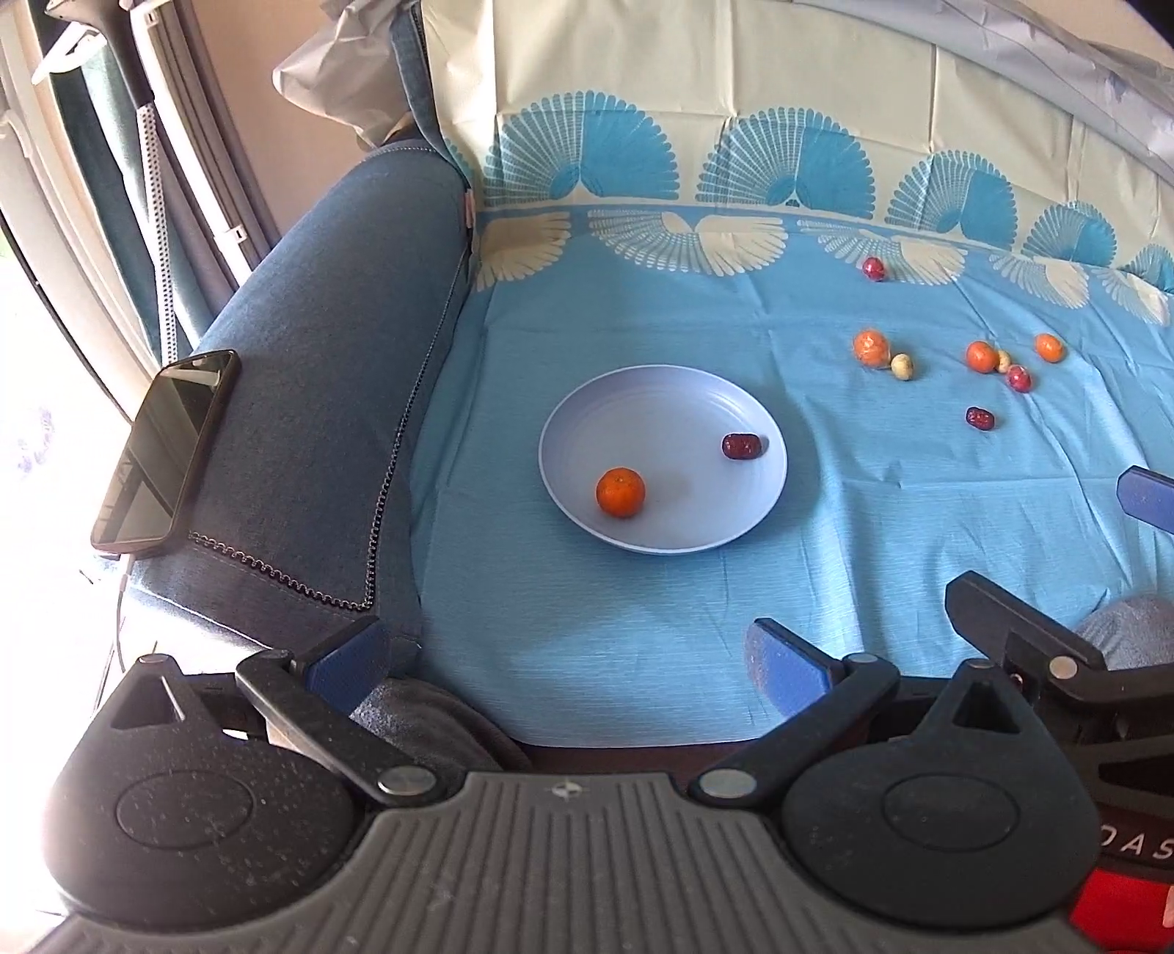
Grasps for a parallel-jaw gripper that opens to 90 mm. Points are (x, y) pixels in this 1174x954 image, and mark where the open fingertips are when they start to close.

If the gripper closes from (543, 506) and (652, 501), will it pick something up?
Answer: No

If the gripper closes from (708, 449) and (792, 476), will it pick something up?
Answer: Yes

